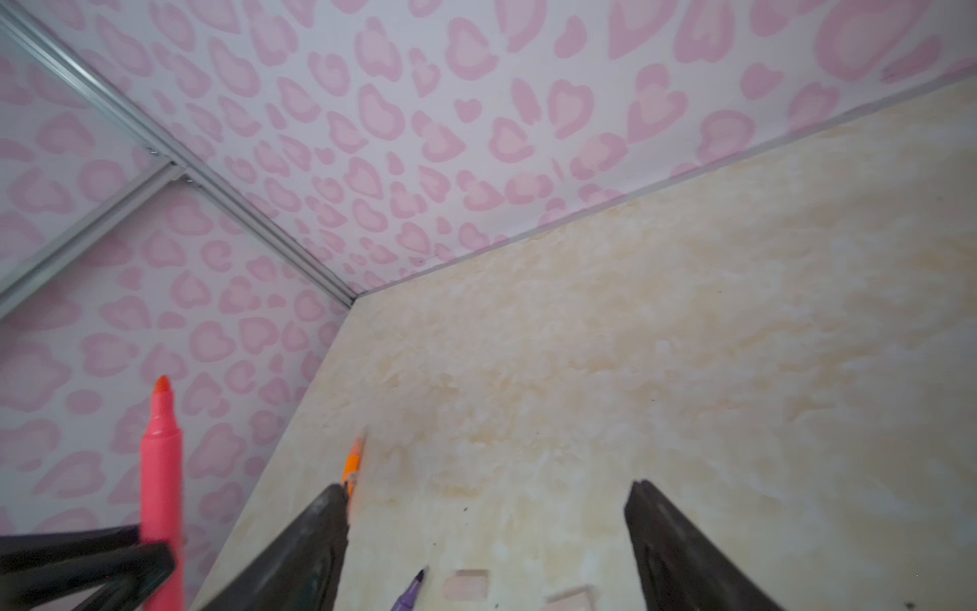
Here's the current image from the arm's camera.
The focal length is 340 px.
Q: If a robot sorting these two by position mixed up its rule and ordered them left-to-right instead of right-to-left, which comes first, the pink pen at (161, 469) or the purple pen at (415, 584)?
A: The pink pen
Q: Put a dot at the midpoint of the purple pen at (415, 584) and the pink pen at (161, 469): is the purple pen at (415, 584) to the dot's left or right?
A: Right
